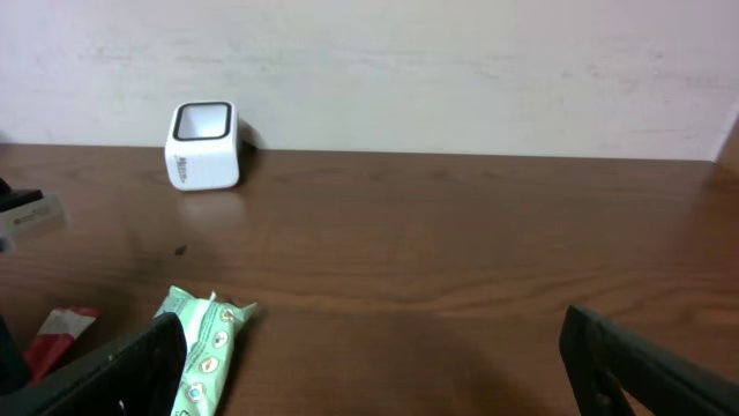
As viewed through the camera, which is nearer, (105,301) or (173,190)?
(105,301)

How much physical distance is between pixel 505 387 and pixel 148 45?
59.6 cm

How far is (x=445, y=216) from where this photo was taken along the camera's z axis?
44.1 centimetres

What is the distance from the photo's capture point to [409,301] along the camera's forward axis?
1.066 feet

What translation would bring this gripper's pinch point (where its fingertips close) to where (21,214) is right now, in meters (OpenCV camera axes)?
(-0.202, -0.030, 0.122)

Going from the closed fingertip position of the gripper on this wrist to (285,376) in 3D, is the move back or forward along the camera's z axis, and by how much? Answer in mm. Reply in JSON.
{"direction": "forward", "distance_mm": 167}

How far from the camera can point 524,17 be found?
0.49 m

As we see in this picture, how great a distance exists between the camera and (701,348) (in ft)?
0.94

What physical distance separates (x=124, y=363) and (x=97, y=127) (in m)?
0.66

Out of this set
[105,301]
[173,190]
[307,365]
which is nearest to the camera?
[307,365]

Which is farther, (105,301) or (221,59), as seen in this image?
(221,59)

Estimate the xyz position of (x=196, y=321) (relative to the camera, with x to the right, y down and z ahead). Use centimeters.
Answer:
(-12.0, 8.2, 26.4)

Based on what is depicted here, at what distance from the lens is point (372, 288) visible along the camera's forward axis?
0.34 metres

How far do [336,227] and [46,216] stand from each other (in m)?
0.25

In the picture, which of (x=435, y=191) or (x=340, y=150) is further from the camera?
(x=340, y=150)

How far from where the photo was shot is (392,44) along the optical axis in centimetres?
51.0

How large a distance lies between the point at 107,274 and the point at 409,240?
0.965ft

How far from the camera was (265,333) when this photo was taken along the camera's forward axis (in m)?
0.29

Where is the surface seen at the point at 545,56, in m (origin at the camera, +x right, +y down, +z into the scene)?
(0.247, -0.207, 0.511)

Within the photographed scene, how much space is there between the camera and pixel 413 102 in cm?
55.1

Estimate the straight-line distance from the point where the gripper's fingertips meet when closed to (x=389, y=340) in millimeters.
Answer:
208

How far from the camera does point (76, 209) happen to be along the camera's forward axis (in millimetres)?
443

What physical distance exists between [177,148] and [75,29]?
256 millimetres

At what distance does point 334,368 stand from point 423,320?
0.08m

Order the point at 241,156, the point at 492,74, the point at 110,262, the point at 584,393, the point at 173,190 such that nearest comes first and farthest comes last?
1. the point at 584,393
2. the point at 110,262
3. the point at 173,190
4. the point at 492,74
5. the point at 241,156

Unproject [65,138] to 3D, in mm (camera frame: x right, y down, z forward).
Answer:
(-488, -111, 601)

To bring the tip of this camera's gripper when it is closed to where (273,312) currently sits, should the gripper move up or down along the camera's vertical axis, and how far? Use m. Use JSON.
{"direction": "down", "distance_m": 0.053}
